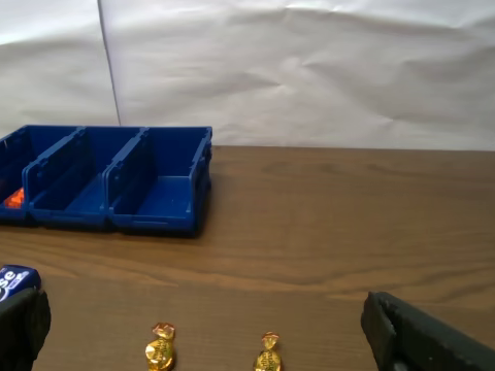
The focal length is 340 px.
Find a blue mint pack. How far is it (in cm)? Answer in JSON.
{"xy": [18, 277], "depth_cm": 31.4}
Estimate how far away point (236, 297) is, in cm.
31.4
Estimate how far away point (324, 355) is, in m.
0.262
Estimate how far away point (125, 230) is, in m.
0.397
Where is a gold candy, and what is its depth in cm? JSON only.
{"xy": [160, 350], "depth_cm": 26.0}
